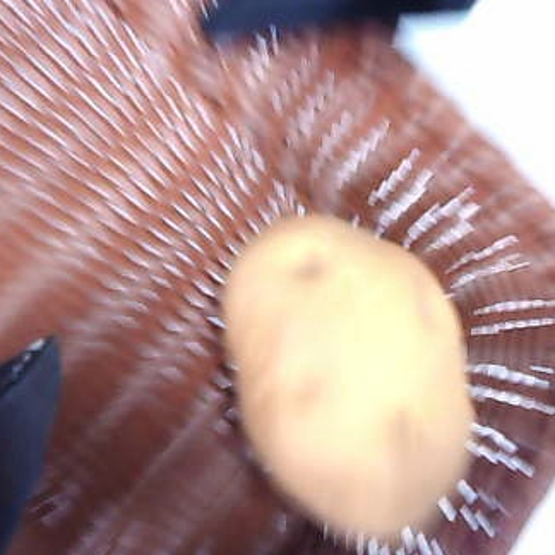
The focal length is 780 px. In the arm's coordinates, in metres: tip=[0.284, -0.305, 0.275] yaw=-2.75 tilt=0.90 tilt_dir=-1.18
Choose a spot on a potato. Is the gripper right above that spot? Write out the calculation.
Potato: pixel (345, 350)
Going straight down, the gripper lands at: (327, 457)
Error right in the image: about 0.005 m
Error up in the image: about 0.024 m
Image right, in the arm's axes = (cos(yaw), sin(yaw)) = (cos(-2.75), sin(-2.75)) = (-0.924, -0.382)
Image up, in the arm's axes = (-sin(yaw), cos(yaw)) = (0.382, -0.924)
Move = error right * image right + error up * image up = 0.005 * (-0.924, -0.382) + 0.024 * (0.382, -0.924) = (0.005, -0.024) m
New position = tip + move = (0.284, -0.305) + (0.005, -0.024) = (0.289, -0.329) m
Distance to move = sqrt(0.005^2 + (-0.024)^2) = 0.025 m
Lined up (within 0.02 m)? 0.025 >= 0.02, so no
